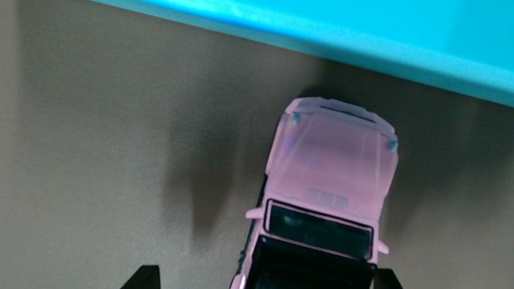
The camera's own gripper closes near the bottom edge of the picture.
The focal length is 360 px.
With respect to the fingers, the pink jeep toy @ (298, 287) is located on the right.
